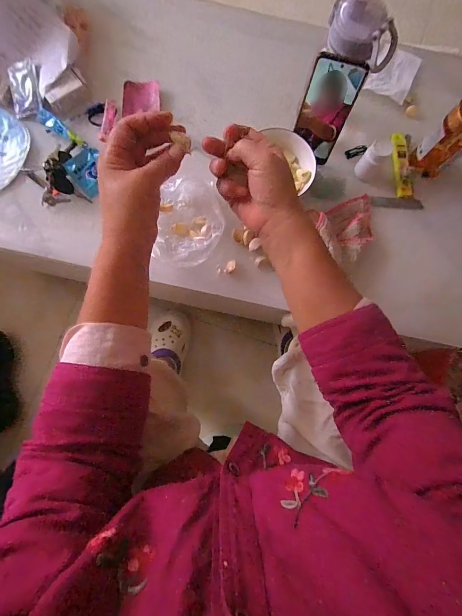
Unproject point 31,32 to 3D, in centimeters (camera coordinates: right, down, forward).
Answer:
(-36.3, -50.3, 54.2)

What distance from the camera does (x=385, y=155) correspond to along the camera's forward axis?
50.2 centimetres

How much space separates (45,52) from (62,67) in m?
0.04

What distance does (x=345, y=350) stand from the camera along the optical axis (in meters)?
0.31

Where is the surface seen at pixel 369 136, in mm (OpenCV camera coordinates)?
(272, -337, 585)

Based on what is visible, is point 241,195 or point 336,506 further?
point 241,195

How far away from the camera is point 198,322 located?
0.83m

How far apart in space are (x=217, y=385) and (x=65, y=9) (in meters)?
0.86

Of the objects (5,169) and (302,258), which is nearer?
(302,258)

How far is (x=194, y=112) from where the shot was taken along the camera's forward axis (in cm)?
58.2

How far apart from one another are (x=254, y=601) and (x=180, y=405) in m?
0.31

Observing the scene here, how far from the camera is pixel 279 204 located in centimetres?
31.2

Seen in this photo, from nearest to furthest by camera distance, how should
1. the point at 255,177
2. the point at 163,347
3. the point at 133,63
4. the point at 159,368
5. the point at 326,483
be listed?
the point at 326,483 < the point at 255,177 < the point at 159,368 < the point at 133,63 < the point at 163,347

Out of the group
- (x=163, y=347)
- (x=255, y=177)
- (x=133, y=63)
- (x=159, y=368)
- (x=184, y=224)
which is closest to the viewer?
(x=255, y=177)

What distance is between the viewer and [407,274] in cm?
65.1

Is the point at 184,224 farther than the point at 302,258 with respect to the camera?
Yes

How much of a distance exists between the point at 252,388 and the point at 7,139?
744 mm

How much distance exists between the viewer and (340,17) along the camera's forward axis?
0.40 metres

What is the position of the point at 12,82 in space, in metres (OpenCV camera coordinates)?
(-0.393, -0.406, 0.536)

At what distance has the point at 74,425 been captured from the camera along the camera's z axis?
0.28 metres

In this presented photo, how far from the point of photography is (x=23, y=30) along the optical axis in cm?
53.6

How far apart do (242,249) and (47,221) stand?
349mm

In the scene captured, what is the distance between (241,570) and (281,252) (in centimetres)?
27.7
